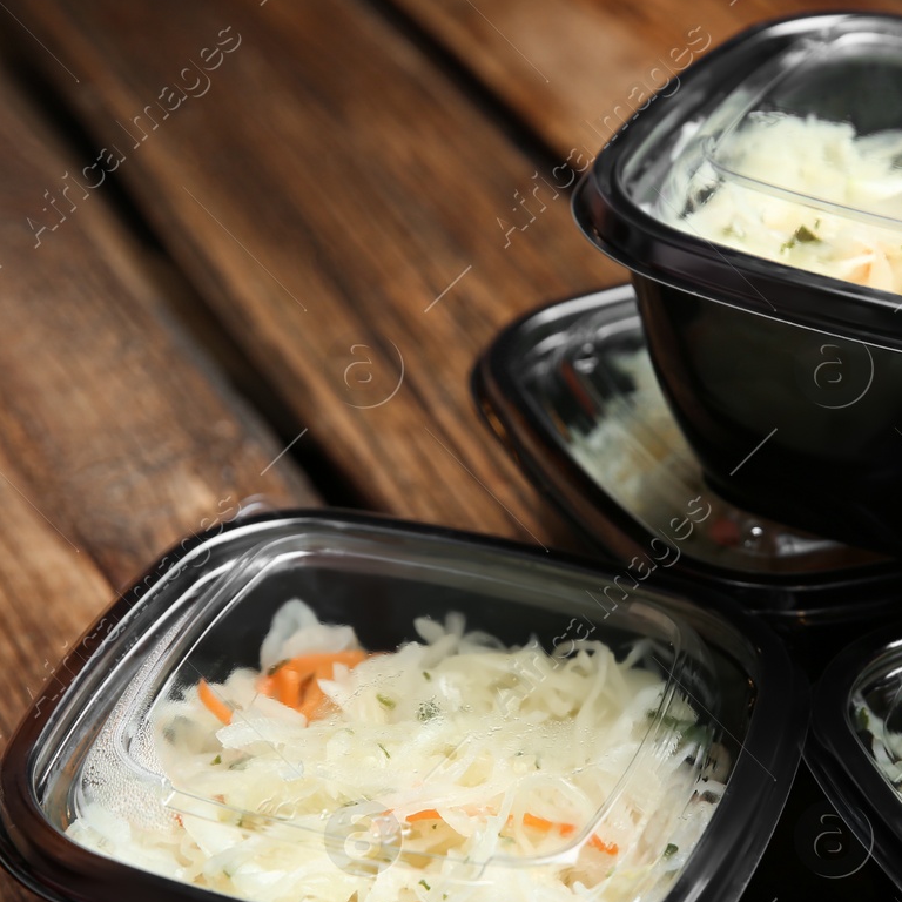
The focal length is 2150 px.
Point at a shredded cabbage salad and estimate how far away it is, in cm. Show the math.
Pixel: (425, 786)
Edge pixels: (87, 786), (718, 786)
Apparent size = 718 - 87 = 631 px
Actual size: about 10.5 cm
Distance from the camera = focal length * actual size / apparent size = 2150 * 10.5 / 631 = 35.8 cm
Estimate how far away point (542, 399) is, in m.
0.451
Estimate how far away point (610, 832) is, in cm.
35.0
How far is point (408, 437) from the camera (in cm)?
51.4
